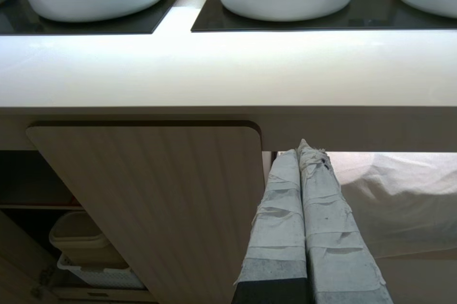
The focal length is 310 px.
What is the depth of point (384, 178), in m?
0.71
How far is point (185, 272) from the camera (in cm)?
87.8
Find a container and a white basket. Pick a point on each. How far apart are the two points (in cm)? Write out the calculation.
Container: at (78, 237), depth ≈ 90.3 cm
White basket: at (108, 278), depth ≈ 102.4 cm
Offset in the image plane ≈ 16.2 cm
Depth offset = 102.4 − 90.3 = 12.1 cm
Total distance = √(offset in the image plane² + depth offset²) = √(16.2² + 12.1²) = 20.2 cm
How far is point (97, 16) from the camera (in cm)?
66.4
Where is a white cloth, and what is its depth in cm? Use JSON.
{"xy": [436, 201], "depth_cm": 71.2}
